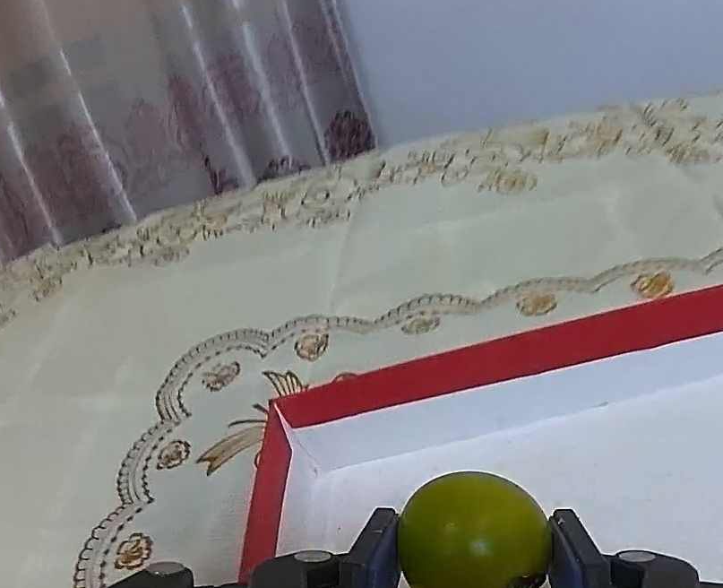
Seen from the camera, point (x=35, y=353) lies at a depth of 413 mm.
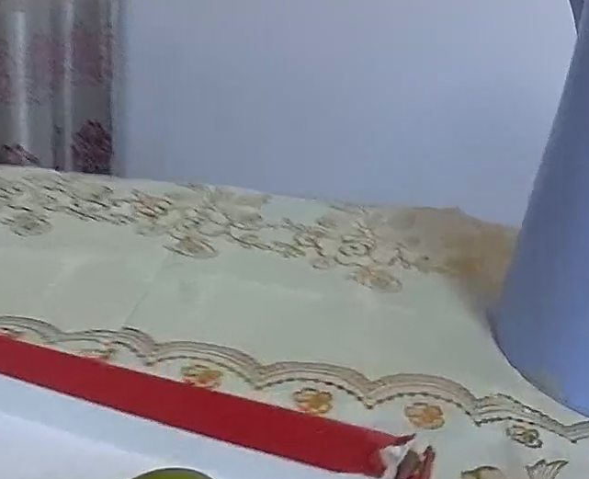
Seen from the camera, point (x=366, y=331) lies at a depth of 376 mm.
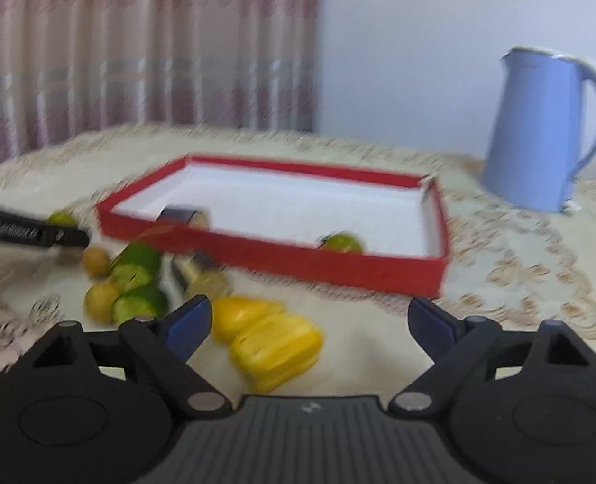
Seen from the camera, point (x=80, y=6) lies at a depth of 690 mm.
